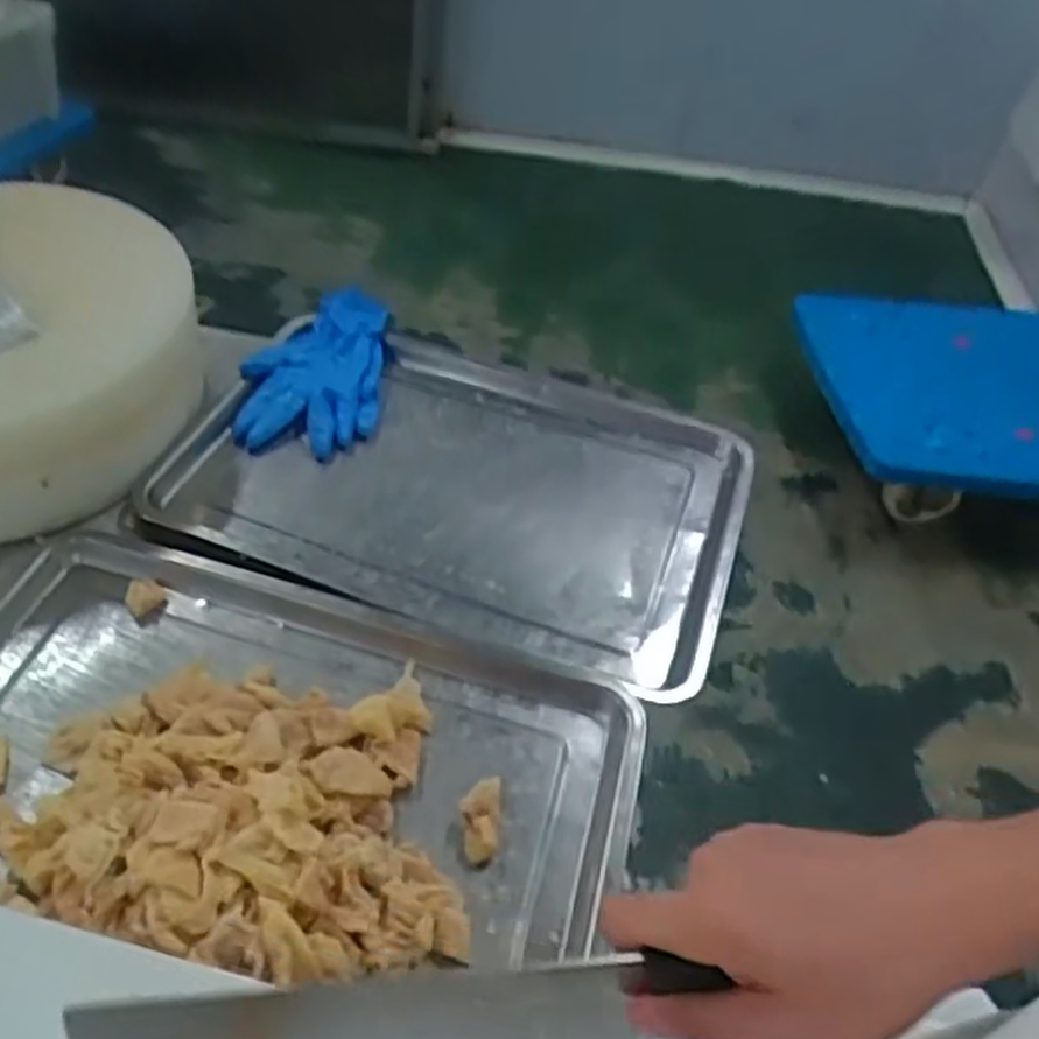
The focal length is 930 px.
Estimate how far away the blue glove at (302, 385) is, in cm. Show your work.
Endpoints: (324, 295), (324, 462)
True span ≈ 17.3 cm
Span in the image = 462 − 295 = 167 px
Depth = focal length × true span / span in the image = 930 × 17.3 / 167 = 96.3 cm
